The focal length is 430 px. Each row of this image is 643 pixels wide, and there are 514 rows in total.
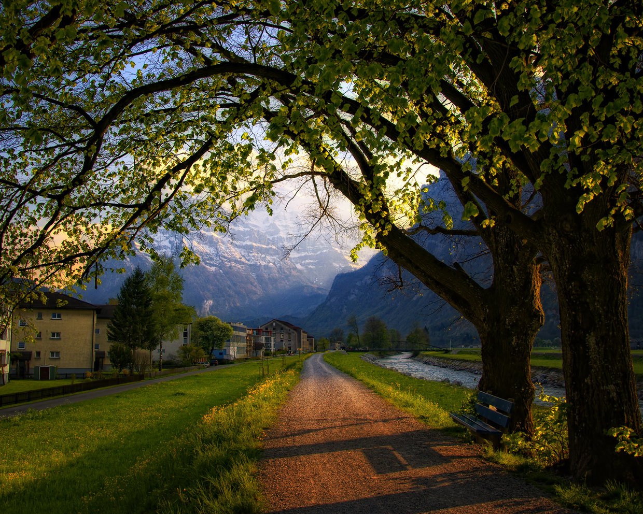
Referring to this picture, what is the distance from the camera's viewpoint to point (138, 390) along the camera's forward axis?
1331 inches

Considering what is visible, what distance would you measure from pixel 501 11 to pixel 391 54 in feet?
6.73

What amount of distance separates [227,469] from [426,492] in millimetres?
3335

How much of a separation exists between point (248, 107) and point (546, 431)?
7.79 meters

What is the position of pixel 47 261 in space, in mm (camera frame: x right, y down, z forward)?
(-6686, 119, 10495)

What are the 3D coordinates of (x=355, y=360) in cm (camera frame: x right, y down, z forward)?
(597, 1785, 7402)

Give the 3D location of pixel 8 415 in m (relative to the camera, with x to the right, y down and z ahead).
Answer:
(-16.47, 8.32, 22.64)

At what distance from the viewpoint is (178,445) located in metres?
11.1

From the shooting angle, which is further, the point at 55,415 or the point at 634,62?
the point at 55,415

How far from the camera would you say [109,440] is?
614 inches

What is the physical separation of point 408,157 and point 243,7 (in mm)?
4345

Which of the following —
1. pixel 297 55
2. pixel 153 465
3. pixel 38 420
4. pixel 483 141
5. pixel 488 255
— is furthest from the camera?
pixel 38 420

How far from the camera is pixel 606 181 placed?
648 centimetres

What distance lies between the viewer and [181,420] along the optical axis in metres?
18.7

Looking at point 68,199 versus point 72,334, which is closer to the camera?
point 68,199

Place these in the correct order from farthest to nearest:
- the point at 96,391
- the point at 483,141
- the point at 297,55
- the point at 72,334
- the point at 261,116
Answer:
the point at 72,334 > the point at 96,391 > the point at 261,116 > the point at 297,55 > the point at 483,141

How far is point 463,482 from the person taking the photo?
260 inches

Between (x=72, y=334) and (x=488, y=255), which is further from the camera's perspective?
(x=72, y=334)

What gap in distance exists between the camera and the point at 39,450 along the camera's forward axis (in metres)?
14.1

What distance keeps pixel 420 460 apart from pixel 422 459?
0.05 metres

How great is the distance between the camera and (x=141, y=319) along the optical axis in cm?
5464

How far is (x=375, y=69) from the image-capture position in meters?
5.08

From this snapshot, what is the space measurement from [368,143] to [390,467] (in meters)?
5.46
